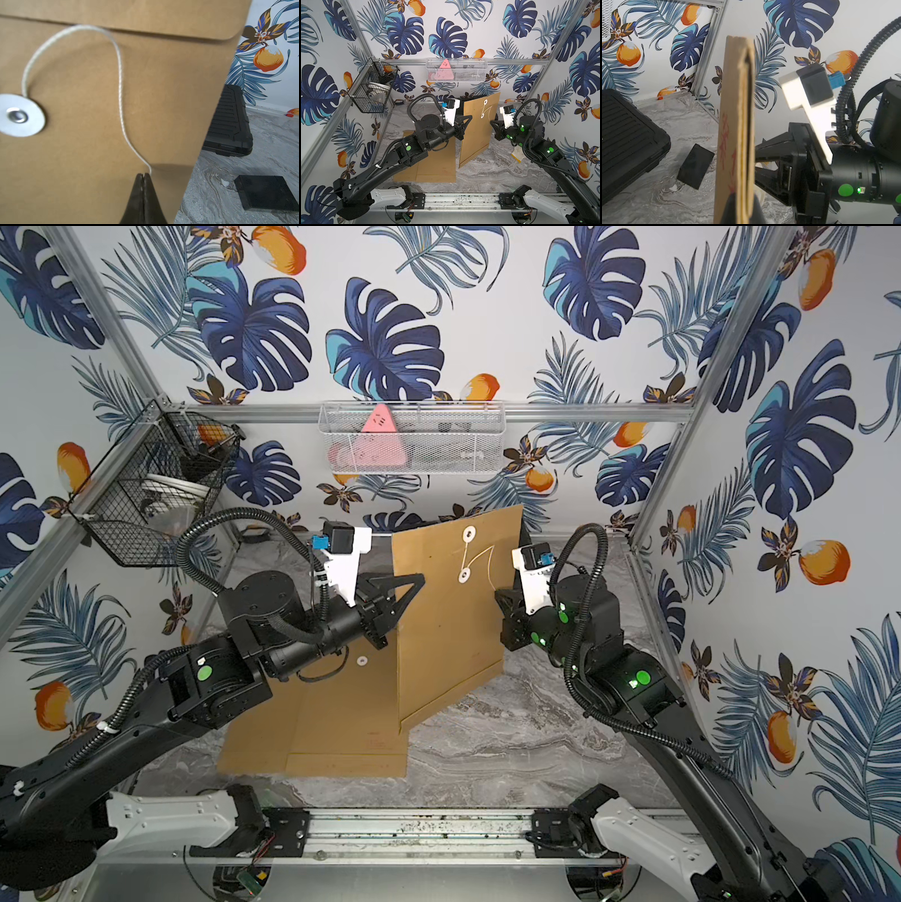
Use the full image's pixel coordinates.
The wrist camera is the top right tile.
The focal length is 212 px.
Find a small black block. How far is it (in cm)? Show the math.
Location: (695, 166)
Edges: (684, 160), (706, 171)
Apparent size = √((706 − 684)² + (171 − 160)²) = 25 px
Physical size ≈ 6.9 cm
Depth = focal length × physical size / apparent size = 212 × 6.9 / 25 = 58.5 cm
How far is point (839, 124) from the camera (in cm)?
22.6
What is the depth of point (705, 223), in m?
0.53
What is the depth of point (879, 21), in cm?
54.0
